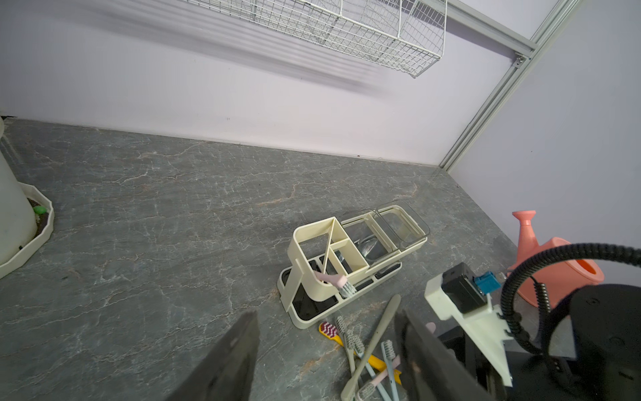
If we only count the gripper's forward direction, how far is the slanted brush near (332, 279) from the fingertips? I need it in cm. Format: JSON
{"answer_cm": 11.4}

